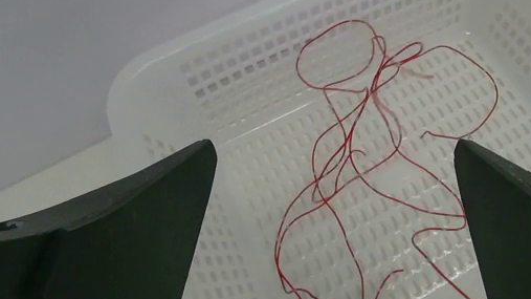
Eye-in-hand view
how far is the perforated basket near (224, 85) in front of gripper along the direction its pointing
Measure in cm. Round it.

About 12 cm.

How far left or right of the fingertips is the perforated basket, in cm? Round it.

Left 7 cm.

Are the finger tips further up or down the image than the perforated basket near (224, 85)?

Down.

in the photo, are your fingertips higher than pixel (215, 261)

Yes.

